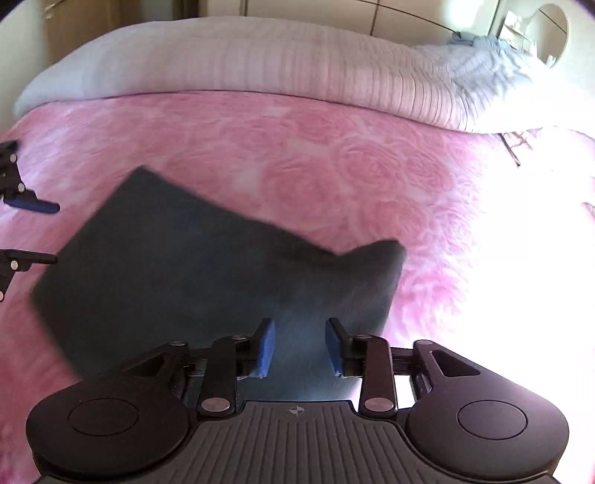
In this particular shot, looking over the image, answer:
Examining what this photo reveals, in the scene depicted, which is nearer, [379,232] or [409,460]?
[409,460]

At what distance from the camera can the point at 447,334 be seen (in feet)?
0.703

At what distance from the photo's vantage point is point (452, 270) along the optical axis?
0.252 meters

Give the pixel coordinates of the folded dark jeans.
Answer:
(208, 268)

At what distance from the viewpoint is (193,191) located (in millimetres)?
265

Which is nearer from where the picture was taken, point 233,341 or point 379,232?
point 233,341

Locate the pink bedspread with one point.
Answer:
(334, 148)

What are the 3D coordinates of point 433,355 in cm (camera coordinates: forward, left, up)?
(8.2, -4.4, -3.2)

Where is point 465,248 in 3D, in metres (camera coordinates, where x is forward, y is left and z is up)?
(0.269, -0.180, 0.012)

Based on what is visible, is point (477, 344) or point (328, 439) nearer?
point (328, 439)

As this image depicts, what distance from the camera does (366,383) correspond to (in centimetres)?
6.8

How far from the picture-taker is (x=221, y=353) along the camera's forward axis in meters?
0.084

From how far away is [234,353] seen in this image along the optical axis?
85 millimetres

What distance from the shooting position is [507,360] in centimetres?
20.5

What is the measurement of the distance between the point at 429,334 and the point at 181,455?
0.221 meters

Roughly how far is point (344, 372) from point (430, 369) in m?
0.034

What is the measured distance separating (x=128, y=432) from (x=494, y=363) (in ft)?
0.914

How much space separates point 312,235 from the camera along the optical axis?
0.827 ft
